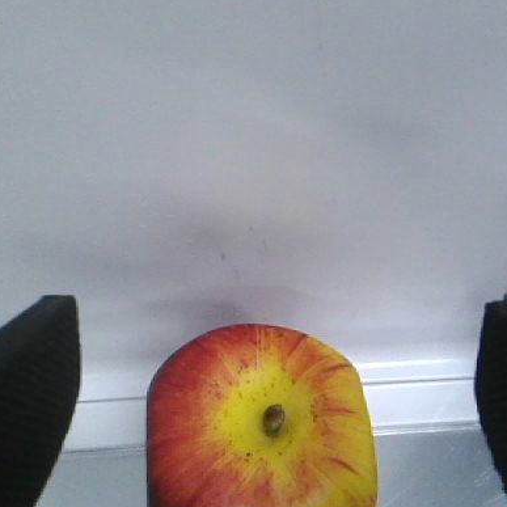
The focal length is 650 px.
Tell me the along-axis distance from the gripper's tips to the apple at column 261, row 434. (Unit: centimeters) 4.1 cm
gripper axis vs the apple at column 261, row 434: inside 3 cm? No
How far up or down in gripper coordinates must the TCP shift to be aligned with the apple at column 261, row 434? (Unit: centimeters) 5.8 cm down
